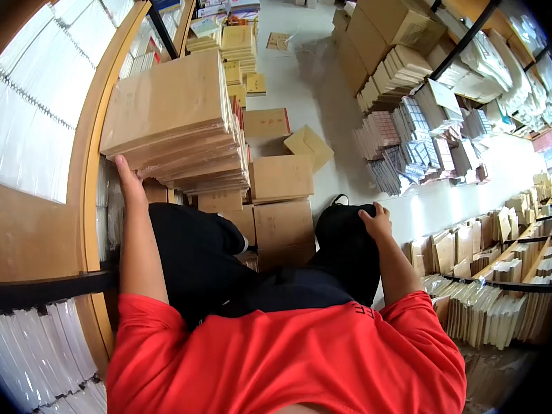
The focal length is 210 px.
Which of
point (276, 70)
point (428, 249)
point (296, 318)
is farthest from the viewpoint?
point (276, 70)

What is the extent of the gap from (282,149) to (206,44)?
2.516ft

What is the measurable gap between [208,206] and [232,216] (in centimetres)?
12.6

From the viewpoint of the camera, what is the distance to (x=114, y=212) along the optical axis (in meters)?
0.446

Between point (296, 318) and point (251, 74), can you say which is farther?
point (251, 74)

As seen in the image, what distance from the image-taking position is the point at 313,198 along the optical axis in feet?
3.785

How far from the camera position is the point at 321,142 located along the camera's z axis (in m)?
1.172

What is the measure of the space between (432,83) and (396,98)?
0.273m

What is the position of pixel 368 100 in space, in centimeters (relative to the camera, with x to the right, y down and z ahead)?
(60.7, -66.5, 114.0)

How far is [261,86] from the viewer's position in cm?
124.5

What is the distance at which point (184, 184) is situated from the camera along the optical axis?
730mm

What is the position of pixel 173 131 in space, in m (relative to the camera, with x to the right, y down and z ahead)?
(-0.176, -0.129, 0.319)

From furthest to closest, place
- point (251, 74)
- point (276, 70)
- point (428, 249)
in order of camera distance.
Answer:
point (276, 70), point (251, 74), point (428, 249)

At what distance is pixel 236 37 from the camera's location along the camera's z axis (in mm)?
989

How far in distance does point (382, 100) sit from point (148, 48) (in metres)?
1.273

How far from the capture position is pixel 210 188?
773 mm

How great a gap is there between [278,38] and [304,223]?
1.499 metres

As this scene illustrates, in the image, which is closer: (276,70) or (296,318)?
(296,318)

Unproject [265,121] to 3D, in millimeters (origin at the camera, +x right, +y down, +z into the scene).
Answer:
(-57, -480, 1120)

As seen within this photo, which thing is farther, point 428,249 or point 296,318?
point 428,249

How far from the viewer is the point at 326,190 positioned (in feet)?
3.861

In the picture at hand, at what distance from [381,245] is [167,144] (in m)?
0.560

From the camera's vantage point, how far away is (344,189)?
3.935 ft
